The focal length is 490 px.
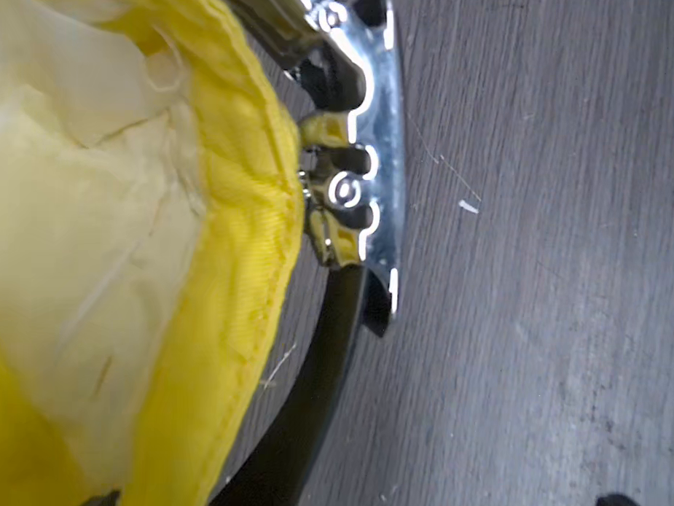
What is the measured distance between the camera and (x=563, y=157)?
0.199 m

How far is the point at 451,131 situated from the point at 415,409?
0.352 feet

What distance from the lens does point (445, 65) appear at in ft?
0.688

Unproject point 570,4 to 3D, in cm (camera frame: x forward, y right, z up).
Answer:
(20.8, 10.1, 10.0)

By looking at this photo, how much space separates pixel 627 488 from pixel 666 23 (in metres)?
0.177

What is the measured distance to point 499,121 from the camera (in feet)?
0.668

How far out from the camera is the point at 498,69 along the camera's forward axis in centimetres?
20.7

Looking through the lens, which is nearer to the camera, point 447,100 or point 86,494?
point 86,494

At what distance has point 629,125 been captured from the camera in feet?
0.649

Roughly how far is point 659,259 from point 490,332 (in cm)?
7.1

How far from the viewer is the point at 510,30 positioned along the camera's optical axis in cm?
20.9

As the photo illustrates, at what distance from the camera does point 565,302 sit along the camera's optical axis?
0.624 ft

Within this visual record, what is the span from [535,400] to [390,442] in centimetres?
5.8

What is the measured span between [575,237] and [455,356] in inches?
2.60

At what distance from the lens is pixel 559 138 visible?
200 mm

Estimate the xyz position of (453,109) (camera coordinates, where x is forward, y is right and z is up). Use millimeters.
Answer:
(206, 50, 57)

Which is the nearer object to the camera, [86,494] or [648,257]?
[86,494]

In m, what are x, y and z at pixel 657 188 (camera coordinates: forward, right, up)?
(0.193, 0.129, 0.024)

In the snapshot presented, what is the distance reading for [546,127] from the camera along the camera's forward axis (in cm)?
20.1

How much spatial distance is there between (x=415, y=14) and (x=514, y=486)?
0.186 m
